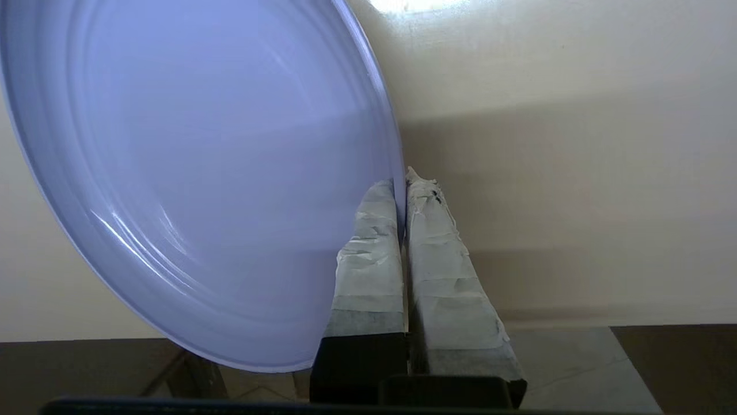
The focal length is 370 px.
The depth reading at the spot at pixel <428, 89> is sixteen centimetres.
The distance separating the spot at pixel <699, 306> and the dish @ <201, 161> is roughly twenty-five centimetres.
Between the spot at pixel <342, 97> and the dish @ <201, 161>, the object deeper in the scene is the dish @ <201, 161>.
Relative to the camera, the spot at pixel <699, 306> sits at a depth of eighteen centimetres.
